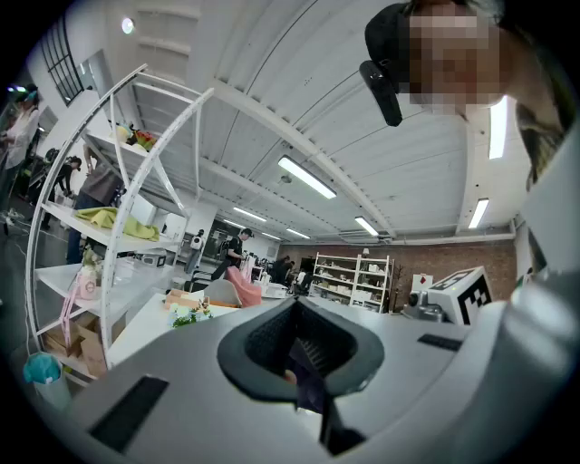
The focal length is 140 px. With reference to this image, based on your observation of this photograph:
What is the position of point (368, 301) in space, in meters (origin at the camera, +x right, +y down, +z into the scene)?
(2.297, 2.106, 3.574)

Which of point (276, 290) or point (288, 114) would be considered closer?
point (288, 114)

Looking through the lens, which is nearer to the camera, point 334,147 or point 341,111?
point 341,111

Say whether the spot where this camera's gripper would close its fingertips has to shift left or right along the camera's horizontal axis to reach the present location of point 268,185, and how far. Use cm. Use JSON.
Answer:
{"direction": "left", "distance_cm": 60.5}

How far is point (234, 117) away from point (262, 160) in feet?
3.204

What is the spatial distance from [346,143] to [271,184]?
2040 millimetres

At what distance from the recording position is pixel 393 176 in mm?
1956

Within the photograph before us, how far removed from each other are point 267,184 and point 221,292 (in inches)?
106.66

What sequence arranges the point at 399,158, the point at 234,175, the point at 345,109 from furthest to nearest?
the point at 234,175
the point at 399,158
the point at 345,109

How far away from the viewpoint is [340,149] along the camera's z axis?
6.026ft

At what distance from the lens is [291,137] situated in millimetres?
1606

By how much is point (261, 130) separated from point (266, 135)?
11.1 cm

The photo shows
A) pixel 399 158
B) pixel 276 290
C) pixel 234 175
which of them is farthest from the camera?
pixel 276 290

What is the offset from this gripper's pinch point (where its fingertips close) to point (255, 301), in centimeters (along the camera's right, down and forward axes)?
(-59.0, 103.5, 185.7)

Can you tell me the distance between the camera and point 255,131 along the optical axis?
185.6 cm

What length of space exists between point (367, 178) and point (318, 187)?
94.8 cm

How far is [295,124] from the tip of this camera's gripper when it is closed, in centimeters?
216.4

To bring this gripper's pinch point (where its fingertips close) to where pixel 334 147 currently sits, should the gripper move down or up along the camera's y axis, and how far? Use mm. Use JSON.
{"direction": "up", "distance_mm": 1338}

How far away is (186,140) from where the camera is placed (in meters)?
0.829

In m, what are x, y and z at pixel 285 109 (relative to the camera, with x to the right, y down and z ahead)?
(-0.095, -1.580, 1.411)

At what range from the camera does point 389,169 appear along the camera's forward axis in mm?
1874

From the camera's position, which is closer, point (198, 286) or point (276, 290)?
point (198, 286)

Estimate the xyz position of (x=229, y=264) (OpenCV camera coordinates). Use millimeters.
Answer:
(-1042, 539, 2132)

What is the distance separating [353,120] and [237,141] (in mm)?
1924

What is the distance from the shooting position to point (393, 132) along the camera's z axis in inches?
50.51

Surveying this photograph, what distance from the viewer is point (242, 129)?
72.09 inches

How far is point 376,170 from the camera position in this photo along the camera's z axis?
2.001 metres
